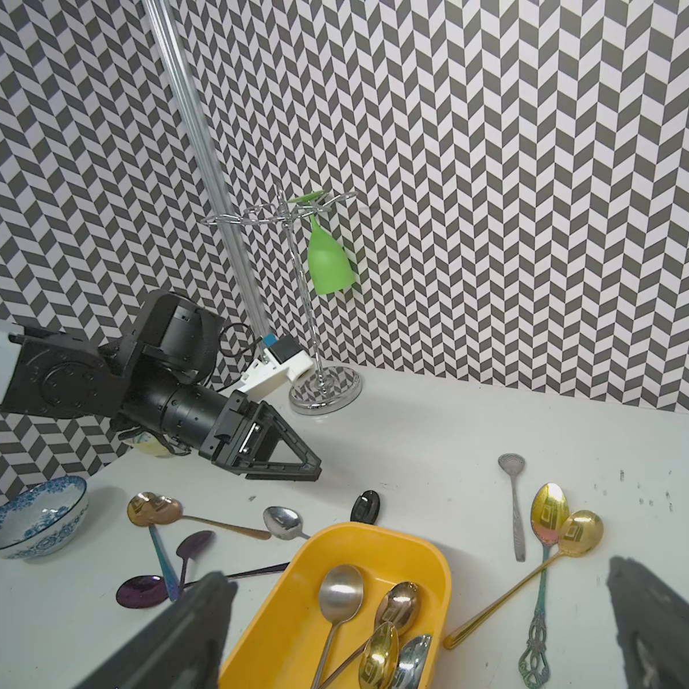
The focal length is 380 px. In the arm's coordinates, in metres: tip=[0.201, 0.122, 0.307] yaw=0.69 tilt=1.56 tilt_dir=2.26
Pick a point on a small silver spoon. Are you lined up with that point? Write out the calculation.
Small silver spoon: pixel (286, 522)
Spot straight below the gripper: below the image
Gap right in the image ~ -0.181 m
Gap up in the image ~ 0.283 m
Image right, in the arm's axes = (cos(yaw), sin(yaw)) = (cos(0.69), sin(0.69)) = (0.771, 0.637)
Image up, in the arm's axes = (-sin(yaw), cos(yaw)) = (-0.637, 0.771)
Move = gap right * image right + gap up * image up = -0.181 * (0.771, 0.637) + 0.283 * (-0.637, 0.771) = (-0.320, 0.103) m
New position = tip + move = (0.201, 0.122) + (-0.320, 0.103) = (-0.119, 0.225) m
Distance to move = sqrt((-0.320)**2 + 0.103**2) = 0.336 m
Lined up (within 0.02 m)? 0.336 >= 0.02, so no
